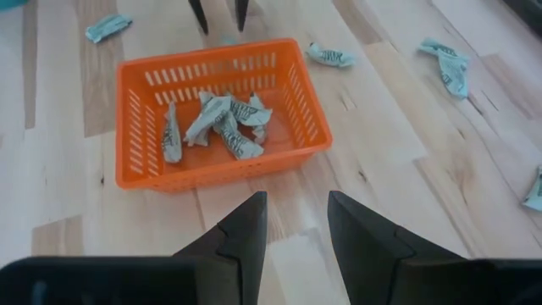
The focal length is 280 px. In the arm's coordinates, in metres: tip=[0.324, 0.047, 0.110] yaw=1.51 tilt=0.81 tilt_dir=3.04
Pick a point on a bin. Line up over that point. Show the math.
Bin: pixel (222, 173)
Where the gripper would land: (278, 244)
Gap right in the picture ≈ -0.044 m
Gap up in the picture ≈ 0.044 m
Picture right, in the arm's axes = (cos(yaw), sin(yaw)) = (cos(1.51), sin(1.51)) = (0.061, 0.998)
Picture up, in the arm's axes = (-sin(yaw), cos(yaw)) = (-0.998, 0.061)
Move = gap right × picture right + gap up × picture up = -0.044 × (0.061, 0.998) + 0.044 × (-0.998, 0.061) = (-0.047, -0.041) m
Goal = tip + move = (0.324, 0.047) + (-0.047, -0.041) = (0.277, 0.006) m
Distance to move = √((-0.047)² + (-0.041)²) = 0.062 m
Lined up before moving (within 0.02 m)? 0.062 ≥ 0.02, so no
